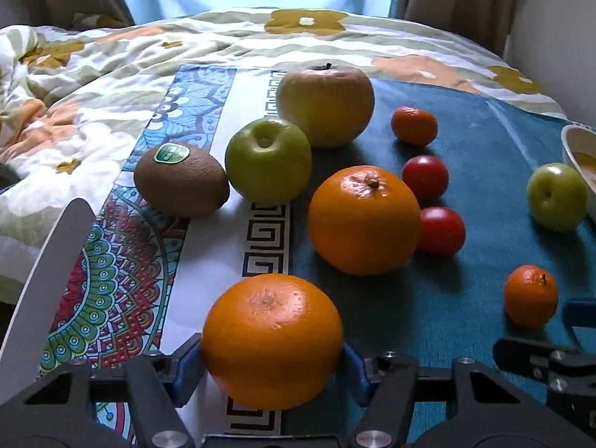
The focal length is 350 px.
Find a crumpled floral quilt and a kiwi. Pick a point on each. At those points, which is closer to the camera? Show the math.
Crumpled floral quilt: at (23, 93), depth ≈ 64.8 cm
Kiwi: at (181, 179), depth ≈ 19.0 cm
Depths: 19.0 < 64.8
Closer to the camera: kiwi
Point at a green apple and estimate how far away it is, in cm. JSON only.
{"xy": [267, 160], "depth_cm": 18.5}
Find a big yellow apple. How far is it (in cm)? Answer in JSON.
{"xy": [325, 105], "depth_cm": 21.4}
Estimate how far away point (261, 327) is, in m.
0.116
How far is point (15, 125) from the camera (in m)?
0.620
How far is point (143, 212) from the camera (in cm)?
21.6
